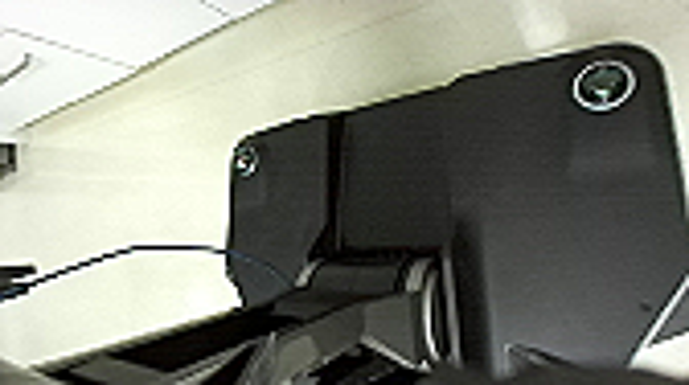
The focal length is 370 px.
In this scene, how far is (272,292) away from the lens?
0.61 metres

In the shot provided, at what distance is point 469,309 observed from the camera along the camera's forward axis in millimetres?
429

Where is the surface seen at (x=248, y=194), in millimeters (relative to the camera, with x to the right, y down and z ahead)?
(-173, 4, 672)

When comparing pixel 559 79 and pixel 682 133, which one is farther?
pixel 682 133

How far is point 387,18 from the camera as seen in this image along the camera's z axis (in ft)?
2.71

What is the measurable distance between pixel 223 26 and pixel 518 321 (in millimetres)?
1106

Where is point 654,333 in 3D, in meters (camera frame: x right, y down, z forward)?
(0.296, 0.135, 0.351)

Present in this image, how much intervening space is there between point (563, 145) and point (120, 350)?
0.46 meters

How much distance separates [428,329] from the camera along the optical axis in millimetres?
385

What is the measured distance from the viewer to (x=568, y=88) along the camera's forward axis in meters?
0.41

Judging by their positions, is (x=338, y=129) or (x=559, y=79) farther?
(x=338, y=129)

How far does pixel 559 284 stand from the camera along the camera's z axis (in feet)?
1.30

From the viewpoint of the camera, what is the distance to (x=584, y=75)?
396 mm

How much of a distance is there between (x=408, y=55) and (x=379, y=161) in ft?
1.13

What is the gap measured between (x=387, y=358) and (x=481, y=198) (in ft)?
0.70

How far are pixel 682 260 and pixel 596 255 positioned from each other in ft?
0.22

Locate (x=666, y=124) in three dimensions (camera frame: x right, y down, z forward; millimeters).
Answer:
(318, -66, 363)

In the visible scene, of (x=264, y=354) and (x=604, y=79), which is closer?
(x=264, y=354)

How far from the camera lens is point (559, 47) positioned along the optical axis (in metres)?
0.65

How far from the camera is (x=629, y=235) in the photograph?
37.2cm

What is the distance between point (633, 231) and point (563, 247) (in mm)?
64

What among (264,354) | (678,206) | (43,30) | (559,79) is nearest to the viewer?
(264,354)

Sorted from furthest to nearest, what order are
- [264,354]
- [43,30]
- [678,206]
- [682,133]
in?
[43,30] > [682,133] > [678,206] > [264,354]
